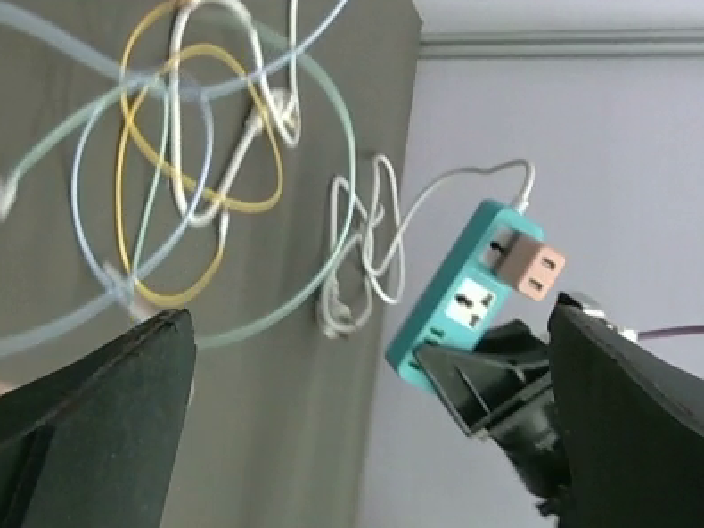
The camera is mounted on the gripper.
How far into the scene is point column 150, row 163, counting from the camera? 16.8 in from the camera.
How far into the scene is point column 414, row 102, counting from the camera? 40.6 in from the camera.
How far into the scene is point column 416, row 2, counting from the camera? 37.4 in from the camera.
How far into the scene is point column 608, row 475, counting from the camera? 4.3 in from the camera.
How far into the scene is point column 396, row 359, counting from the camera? 21.8 in from the camera.
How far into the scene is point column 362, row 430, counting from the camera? 34.4 in from the camera.
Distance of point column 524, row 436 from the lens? Roughly 22.9 in from the viewpoint.
